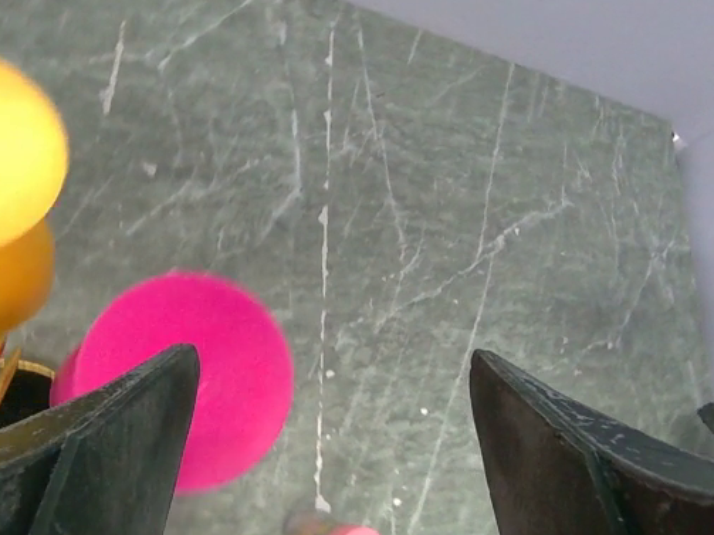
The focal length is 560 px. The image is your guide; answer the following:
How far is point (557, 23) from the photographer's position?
0.715m

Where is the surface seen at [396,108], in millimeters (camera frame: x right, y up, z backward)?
(47, 188, -670)

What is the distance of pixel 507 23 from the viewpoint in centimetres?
71.7

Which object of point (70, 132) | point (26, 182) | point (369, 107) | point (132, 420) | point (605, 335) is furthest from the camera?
point (605, 335)

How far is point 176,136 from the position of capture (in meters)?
0.538

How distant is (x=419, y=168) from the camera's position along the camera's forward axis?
66.2 cm

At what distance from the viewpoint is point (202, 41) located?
579 millimetres

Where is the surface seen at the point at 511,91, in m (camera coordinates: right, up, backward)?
(0.210, 0.238, -0.770)

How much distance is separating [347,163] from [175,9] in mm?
238

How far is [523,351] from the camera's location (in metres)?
0.655

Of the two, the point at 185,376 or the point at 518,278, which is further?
the point at 518,278

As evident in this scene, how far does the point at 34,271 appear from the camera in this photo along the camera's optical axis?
0.267 metres

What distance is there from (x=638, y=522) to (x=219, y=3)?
64.4cm

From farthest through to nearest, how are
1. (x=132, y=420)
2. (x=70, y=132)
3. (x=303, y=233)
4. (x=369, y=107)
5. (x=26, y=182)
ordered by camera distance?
(x=369, y=107)
(x=303, y=233)
(x=70, y=132)
(x=26, y=182)
(x=132, y=420)

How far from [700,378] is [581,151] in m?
0.361

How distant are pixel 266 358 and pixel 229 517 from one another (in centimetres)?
32.6

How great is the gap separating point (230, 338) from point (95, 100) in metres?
0.412

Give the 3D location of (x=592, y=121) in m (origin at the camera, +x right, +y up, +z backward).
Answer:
(0.345, 0.214, -0.832)

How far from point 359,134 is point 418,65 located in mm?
142

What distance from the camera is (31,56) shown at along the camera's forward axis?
498 mm

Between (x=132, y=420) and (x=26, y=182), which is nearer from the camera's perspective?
(x=132, y=420)

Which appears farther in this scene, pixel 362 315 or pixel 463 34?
pixel 463 34

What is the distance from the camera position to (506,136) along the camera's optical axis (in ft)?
2.430
